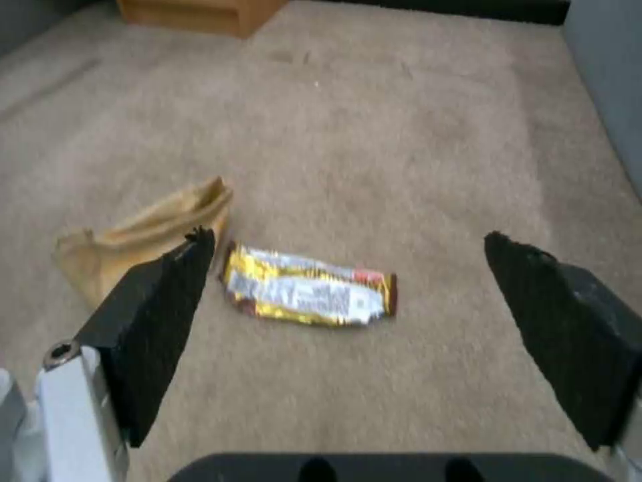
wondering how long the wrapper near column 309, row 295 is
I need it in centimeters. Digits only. 20
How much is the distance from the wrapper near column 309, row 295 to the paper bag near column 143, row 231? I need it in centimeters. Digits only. 20
